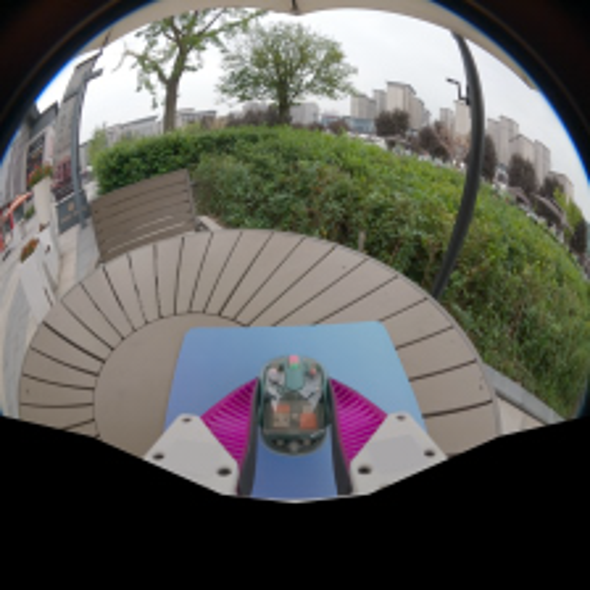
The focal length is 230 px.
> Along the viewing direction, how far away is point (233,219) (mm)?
2211
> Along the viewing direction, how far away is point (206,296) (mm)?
334
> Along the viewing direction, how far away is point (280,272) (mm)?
391
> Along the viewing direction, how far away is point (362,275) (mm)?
397
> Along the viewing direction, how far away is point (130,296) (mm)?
323
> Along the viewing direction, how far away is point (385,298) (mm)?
348
